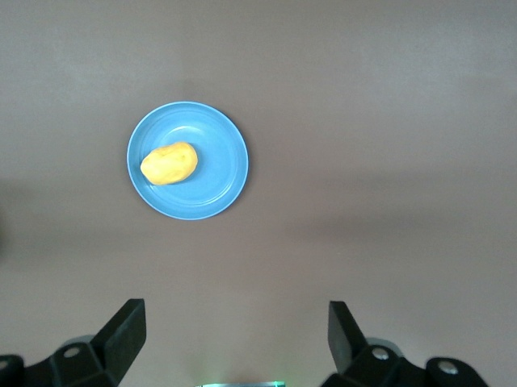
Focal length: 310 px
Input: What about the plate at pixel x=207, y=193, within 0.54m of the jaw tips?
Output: yes
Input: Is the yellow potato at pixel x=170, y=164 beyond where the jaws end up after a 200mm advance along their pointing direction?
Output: yes
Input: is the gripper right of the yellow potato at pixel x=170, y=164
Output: yes
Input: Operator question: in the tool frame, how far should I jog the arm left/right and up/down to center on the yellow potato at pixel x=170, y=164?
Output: left 0.127m; up 0.068m
